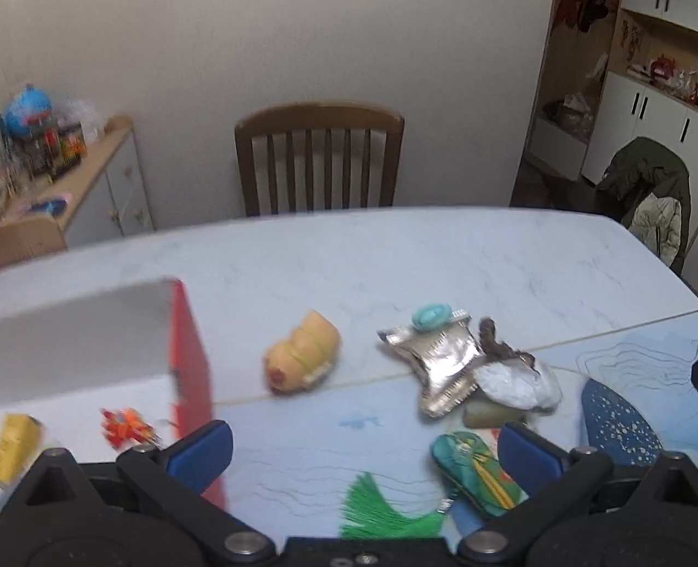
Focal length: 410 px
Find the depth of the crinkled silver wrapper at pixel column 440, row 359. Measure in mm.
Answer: I'd estimate 352 millimeters.
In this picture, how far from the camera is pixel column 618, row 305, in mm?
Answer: The camera is 479 millimeters from pixel column 618, row 305.
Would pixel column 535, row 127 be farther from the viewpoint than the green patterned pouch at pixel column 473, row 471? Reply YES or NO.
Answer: YES
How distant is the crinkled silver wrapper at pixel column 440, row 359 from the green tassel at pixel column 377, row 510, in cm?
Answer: ~14.3 centimeters
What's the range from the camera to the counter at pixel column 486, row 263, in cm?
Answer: Looks like 52.9 centimeters.
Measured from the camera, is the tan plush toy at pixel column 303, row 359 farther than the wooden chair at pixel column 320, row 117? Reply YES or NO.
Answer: NO
